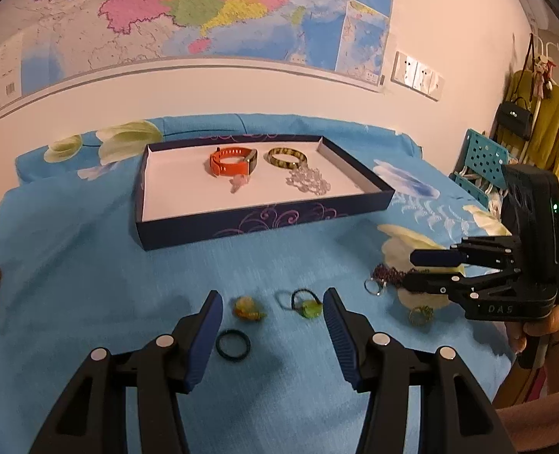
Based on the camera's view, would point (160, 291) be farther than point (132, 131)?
No

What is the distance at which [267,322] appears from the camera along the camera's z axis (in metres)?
0.155

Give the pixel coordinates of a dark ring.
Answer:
(233, 344)

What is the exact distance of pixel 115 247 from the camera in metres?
0.178

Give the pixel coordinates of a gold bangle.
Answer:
[287, 158]

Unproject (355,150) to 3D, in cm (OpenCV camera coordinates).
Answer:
(16.1, -16.1, 46.5)

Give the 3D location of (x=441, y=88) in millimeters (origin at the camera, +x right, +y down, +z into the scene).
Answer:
(525, -448, 530)

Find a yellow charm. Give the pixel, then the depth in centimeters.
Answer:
(247, 309), 15.3 centimeters

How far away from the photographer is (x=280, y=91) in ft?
1.345

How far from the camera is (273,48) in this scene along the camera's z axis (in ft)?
1.131

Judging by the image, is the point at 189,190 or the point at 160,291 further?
the point at 189,190

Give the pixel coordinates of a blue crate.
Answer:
(482, 159)

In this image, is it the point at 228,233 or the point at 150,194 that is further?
the point at 150,194

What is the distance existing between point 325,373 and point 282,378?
2.9 cm

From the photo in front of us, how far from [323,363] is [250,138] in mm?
324

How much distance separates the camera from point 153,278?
164mm

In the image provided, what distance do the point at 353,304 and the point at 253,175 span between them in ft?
0.680

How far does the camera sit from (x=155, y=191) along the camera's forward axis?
24.7 centimetres

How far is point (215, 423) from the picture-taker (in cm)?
9.5

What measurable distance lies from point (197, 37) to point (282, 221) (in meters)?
0.347

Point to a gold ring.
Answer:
(420,315)

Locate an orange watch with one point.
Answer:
(232, 161)

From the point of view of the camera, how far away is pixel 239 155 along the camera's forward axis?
338 millimetres
